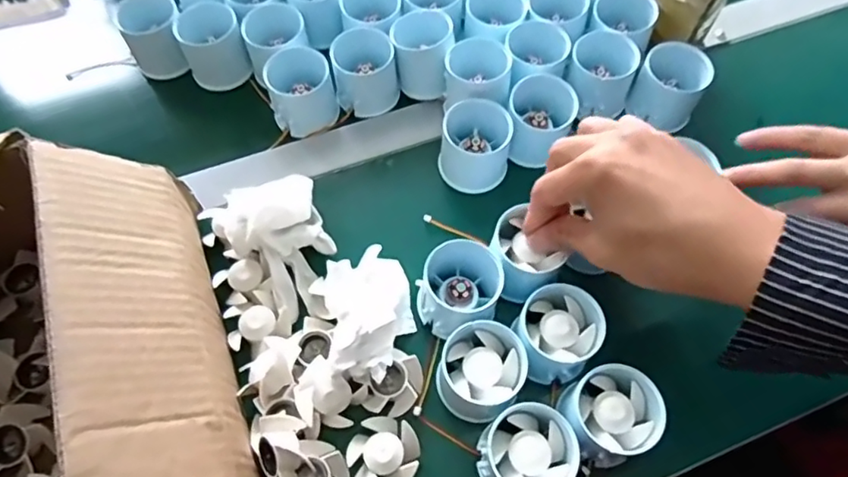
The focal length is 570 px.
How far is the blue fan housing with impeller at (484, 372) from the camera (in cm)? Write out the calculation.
Opposite edges: (481, 319), (481, 423)
Actual size ~ 6.6 cm
Size in the image = 423 - 319 = 104 px
Depth = focal length * actual size / size in the image = 570 * 6.6 / 104 = 36.2 cm
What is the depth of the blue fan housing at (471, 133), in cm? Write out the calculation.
Opposite edges: (475, 98), (475, 194)
Actual size ~ 7.5 cm
Size in the image = 194 - 98 = 96 px
Depth = focal length * actual size / size in the image = 570 * 7.5 / 96 = 44.5 cm
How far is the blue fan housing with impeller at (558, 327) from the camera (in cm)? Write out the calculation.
Opposite edges: (559, 282), (559, 383)
Actual size ~ 6.6 cm
Size in the image = 383 - 282 = 101 px
Depth = focal length * actual size / size in the image = 570 * 6.6 / 101 = 37.2 cm
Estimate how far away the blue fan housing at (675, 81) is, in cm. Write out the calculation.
Opposite edges: (693, 45), (651, 125)
Actual size ~ 7.4 cm
Size in the image = sqrt((693 - 651)**2 + (125 - 45)**2) = 90 px
Depth = focal length * actual size / size in the image = 570 * 7.4 / 90 = 46.9 cm
